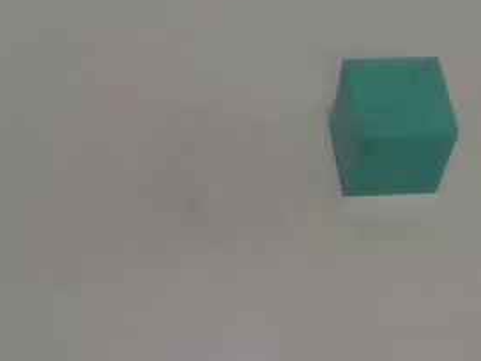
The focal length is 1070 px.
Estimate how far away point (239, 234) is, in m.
0.41
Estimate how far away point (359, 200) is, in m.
0.43
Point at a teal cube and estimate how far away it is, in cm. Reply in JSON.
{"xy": [395, 130], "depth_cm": 39.9}
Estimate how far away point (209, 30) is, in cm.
47.0
